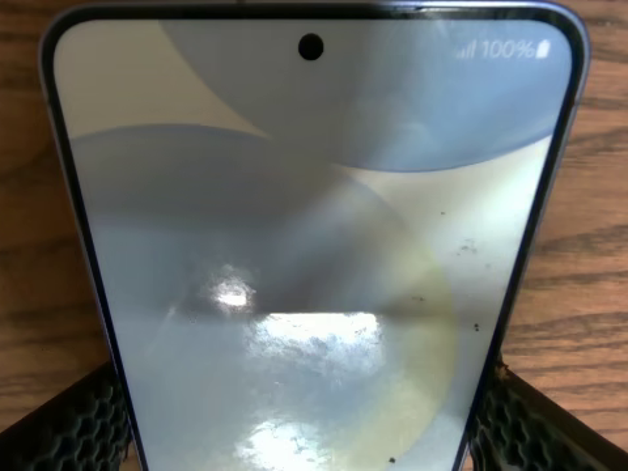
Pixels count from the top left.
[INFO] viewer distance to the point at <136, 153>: 5.9 cm
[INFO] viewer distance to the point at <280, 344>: 7.7 cm
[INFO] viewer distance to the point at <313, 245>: 6.8 cm
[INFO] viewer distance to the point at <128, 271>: 6.8 cm
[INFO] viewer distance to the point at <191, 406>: 8.3 cm
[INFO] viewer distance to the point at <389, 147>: 6.1 cm
